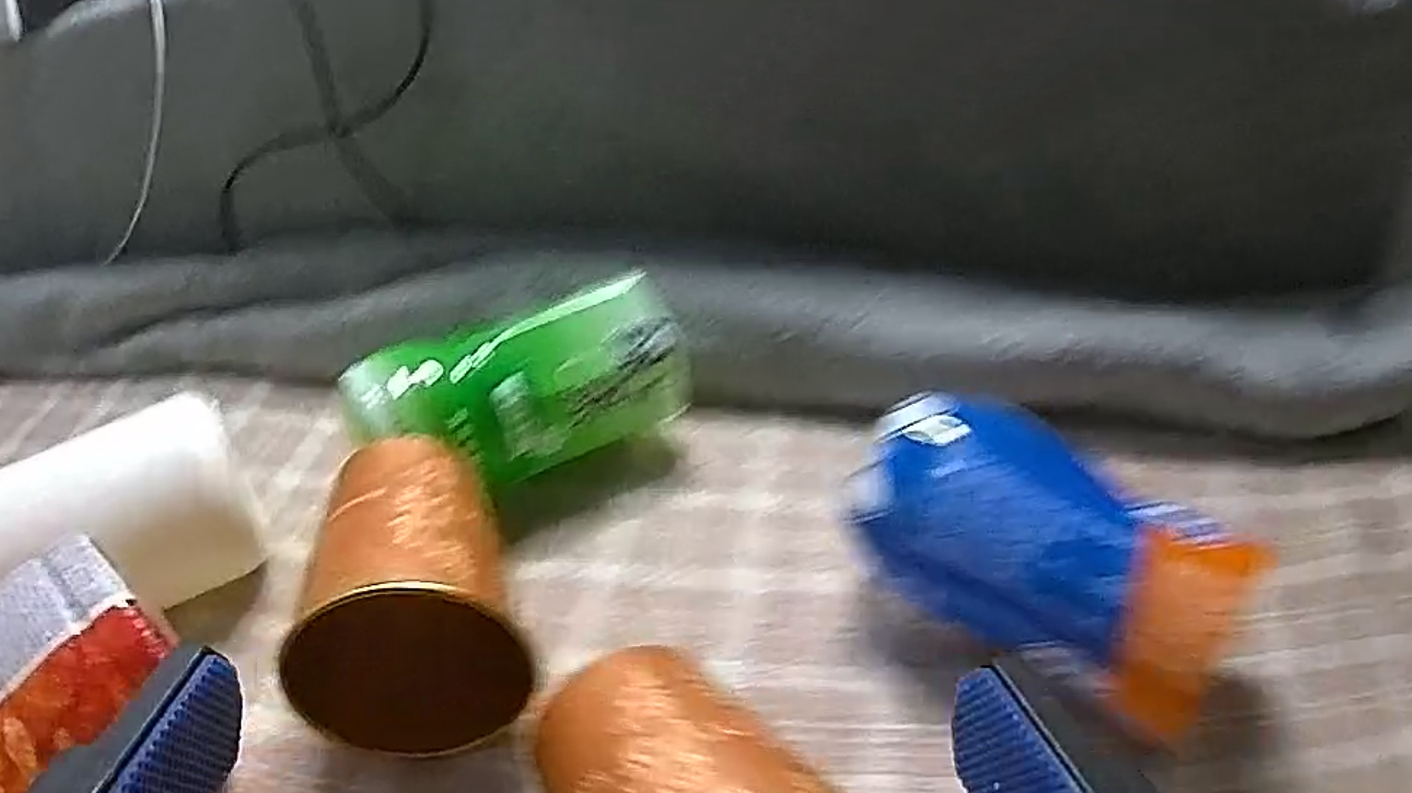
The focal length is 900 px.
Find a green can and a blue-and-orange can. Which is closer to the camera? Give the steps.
Green can: pixel (526, 394), depth ≈ 31.4 cm
Blue-and-orange can: pixel (1056, 568), depth ≈ 21.3 cm
Depths: 21.3 < 31.4
Closer: blue-and-orange can
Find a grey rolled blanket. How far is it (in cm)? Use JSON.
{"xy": [729, 336], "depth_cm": 35.5}
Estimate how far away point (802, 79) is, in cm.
33.9
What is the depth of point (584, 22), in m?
0.346
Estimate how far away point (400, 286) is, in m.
0.403
